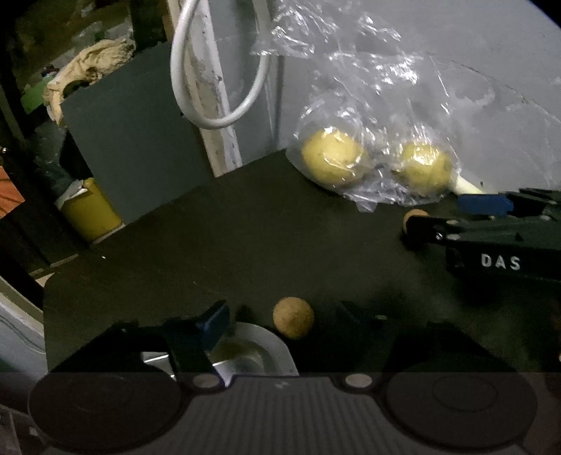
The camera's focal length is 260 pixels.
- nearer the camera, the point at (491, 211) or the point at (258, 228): The point at (491, 211).
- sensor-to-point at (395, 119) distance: 7.8 inches.
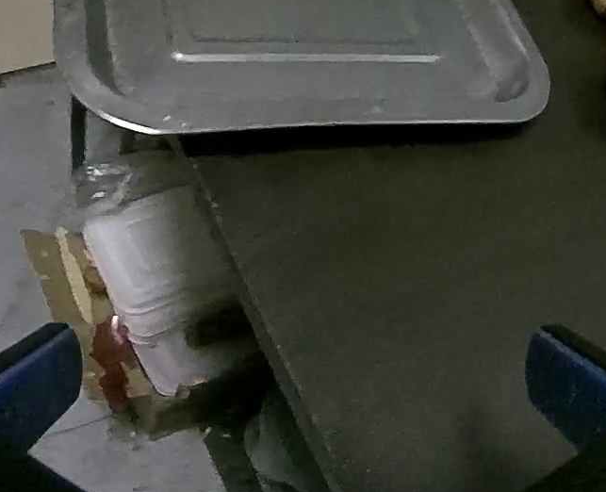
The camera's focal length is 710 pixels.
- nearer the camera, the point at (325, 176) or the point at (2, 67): The point at (325, 176).
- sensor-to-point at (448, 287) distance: 9.6 inches.
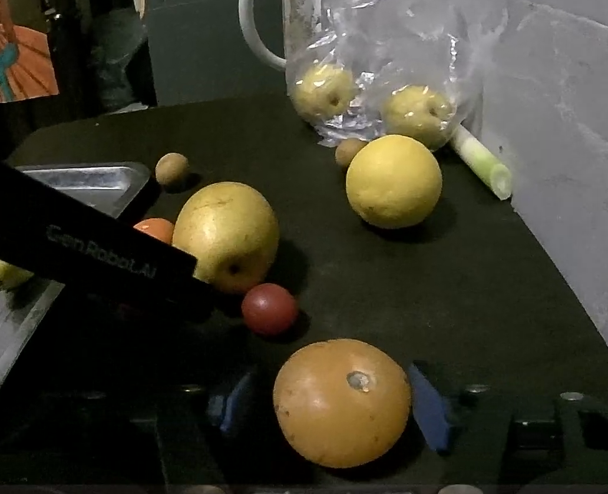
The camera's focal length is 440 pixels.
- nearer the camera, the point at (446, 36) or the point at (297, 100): The point at (446, 36).
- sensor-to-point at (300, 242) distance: 10.5 inches.
